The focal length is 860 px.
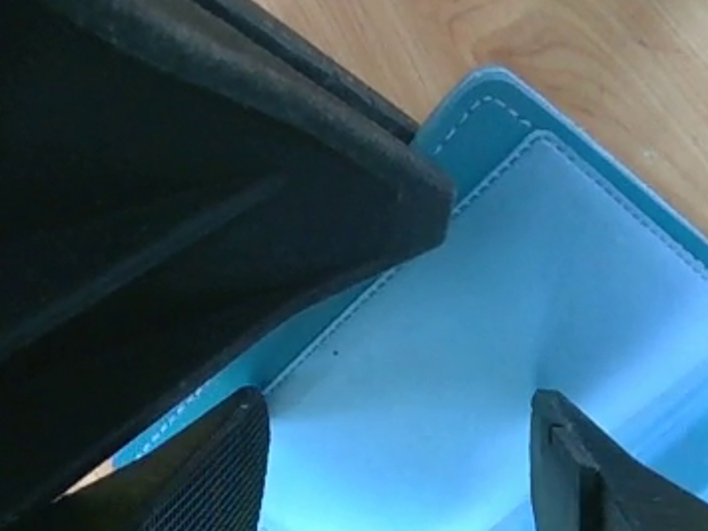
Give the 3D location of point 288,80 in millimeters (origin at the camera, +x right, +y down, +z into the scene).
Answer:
(-7, -19, 91)

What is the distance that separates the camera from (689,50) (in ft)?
0.50

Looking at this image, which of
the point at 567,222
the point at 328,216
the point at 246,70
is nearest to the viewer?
the point at 246,70

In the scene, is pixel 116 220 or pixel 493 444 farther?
pixel 493 444

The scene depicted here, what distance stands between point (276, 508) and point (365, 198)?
83 mm

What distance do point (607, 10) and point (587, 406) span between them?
0.07 metres

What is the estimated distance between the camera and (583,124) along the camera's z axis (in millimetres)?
161

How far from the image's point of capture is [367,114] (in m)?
0.12

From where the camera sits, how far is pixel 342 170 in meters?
0.11

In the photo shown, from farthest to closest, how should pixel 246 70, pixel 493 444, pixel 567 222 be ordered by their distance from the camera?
pixel 493 444, pixel 567 222, pixel 246 70

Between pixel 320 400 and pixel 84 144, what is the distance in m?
0.09

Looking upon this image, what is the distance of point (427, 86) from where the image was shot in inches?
6.69

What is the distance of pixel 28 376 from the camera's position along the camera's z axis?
3.94 inches

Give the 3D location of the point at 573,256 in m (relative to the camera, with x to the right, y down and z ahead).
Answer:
(0.038, -0.001, 0.143)

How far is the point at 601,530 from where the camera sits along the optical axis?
8.5 cm

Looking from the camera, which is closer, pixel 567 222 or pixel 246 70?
pixel 246 70

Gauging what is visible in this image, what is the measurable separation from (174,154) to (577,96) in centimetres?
9.5

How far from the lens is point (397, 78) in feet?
0.56

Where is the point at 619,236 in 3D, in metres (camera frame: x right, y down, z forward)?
(0.045, -0.005, 0.141)

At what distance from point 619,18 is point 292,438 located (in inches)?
3.91

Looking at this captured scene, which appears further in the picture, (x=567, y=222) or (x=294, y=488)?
(x=294, y=488)

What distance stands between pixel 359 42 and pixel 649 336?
8.1cm

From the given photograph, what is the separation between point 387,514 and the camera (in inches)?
6.70
